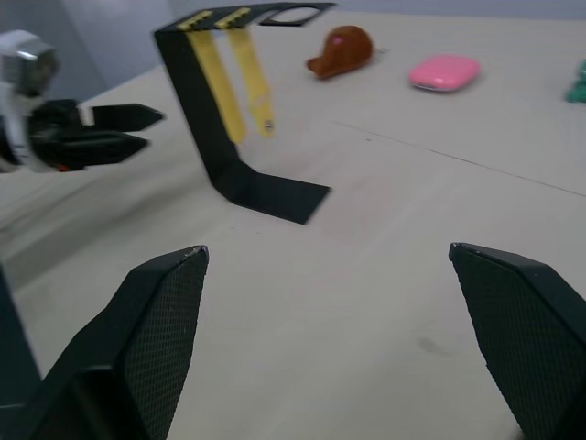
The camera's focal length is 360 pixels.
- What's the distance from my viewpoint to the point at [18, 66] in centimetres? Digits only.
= 30.1
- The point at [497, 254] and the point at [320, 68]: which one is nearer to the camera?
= point at [497, 254]
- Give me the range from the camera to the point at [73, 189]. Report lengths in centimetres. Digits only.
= 47.4
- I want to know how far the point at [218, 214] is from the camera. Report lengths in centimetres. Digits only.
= 37.2
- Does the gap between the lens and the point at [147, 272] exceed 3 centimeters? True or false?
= true
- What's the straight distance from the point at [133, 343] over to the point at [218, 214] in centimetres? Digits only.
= 31.8
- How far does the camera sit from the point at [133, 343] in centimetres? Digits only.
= 5.9
